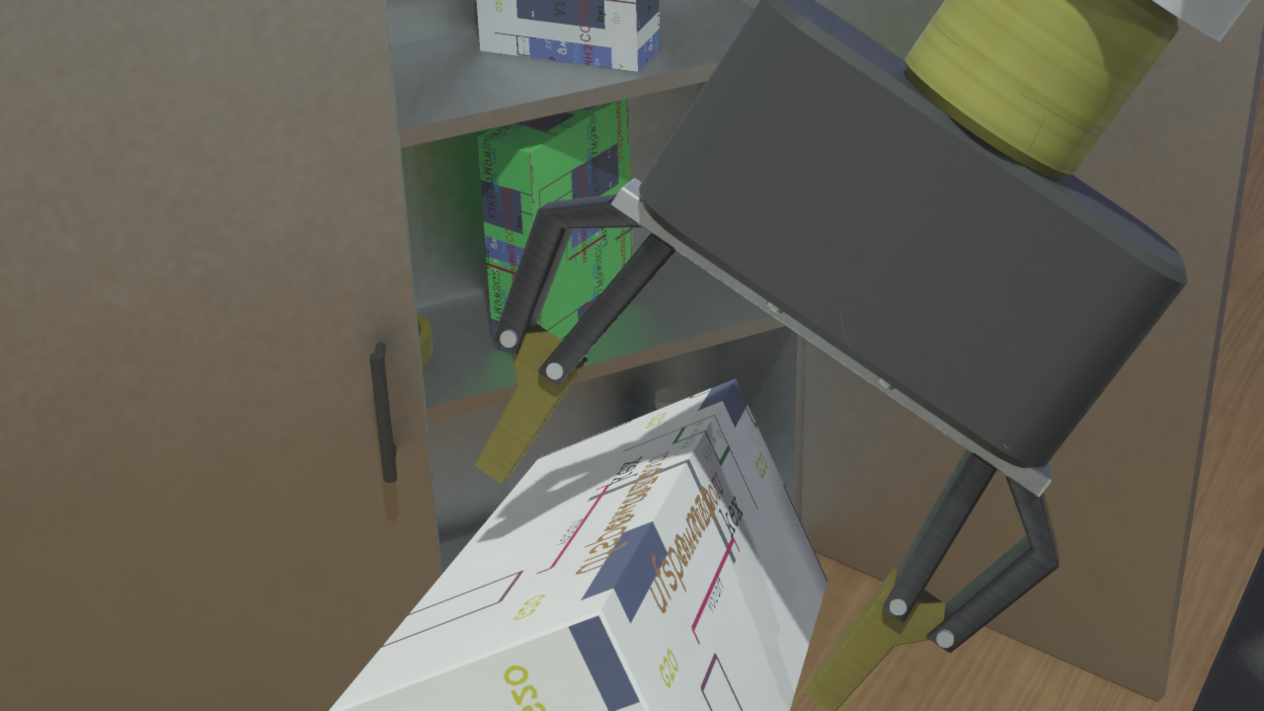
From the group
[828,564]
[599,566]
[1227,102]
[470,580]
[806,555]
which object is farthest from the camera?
[828,564]

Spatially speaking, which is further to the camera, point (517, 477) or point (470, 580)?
point (517, 477)

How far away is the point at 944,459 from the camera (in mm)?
1869

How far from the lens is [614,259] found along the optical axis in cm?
186.7

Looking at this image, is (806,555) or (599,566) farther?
(806,555)

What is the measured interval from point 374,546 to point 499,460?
43.58 inches

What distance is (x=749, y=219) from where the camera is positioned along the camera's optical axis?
48.0 centimetres

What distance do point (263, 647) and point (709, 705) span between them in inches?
49.19

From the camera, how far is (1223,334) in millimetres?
2395

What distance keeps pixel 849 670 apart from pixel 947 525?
5.0cm

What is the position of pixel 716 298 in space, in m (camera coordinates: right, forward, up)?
(0.084, 1.916, 0.056)

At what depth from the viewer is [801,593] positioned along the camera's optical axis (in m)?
0.59

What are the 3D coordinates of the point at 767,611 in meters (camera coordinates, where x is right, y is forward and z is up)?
(0.039, 0.551, -0.073)

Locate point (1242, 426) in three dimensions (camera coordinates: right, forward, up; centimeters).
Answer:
(70.1, 222.2, -8.1)

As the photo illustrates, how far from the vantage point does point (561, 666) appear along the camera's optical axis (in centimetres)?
43.4

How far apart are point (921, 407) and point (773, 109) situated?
3.45 inches

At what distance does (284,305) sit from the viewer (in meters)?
1.49

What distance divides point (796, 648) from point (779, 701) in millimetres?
38

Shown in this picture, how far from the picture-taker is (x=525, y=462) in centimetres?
206.6

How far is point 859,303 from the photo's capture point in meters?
0.48

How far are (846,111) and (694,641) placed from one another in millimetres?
136

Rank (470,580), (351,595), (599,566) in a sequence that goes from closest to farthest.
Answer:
(599,566)
(470,580)
(351,595)
